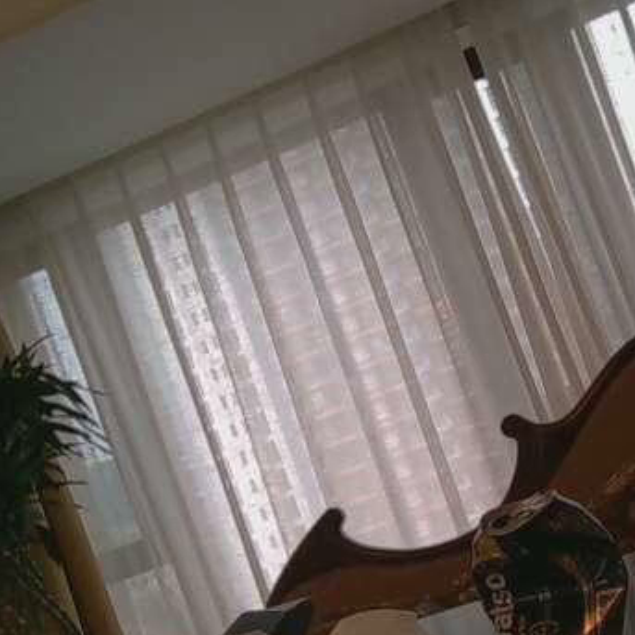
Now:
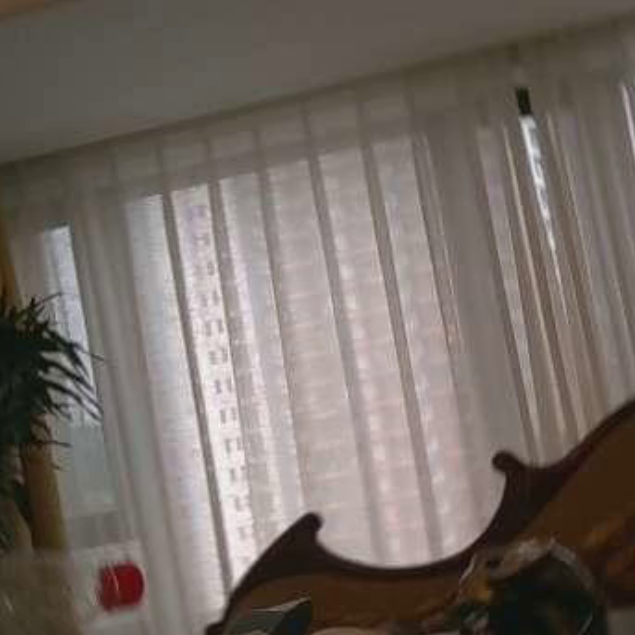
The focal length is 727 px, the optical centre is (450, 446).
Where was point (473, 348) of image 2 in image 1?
[464, 320]
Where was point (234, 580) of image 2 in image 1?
[269, 588]
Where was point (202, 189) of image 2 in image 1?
[170, 209]
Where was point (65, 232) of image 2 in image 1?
[43, 274]
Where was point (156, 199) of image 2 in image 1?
[126, 226]
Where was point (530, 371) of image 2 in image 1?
[525, 332]
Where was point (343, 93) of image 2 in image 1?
[291, 86]
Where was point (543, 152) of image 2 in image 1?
[501, 111]
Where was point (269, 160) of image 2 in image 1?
[230, 167]
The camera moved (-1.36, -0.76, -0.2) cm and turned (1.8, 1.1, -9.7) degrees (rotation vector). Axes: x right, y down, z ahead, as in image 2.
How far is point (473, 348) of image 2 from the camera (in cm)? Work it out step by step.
Same point in image 1: (464, 320)
Lens distortion: small
With the camera's turn undone = (464, 320) rotated by (-1.8, -1.1, 9.7) degrees = (469, 346)
Disparity in x = 469 - 473 = -4 px, too small to triangulate
Depth by eye ~ 252.3 cm
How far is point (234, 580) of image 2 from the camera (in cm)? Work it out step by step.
Same point in image 1: (269, 588)
Lens distortion: small
With the camera's turn undone = (269, 588) rotated by (-1.8, -1.1, 9.7) degrees = (229, 578)
Disparity in x = 229 - 234 = -5 px, too small to triangulate
Depth by eye ~ 259.4 cm
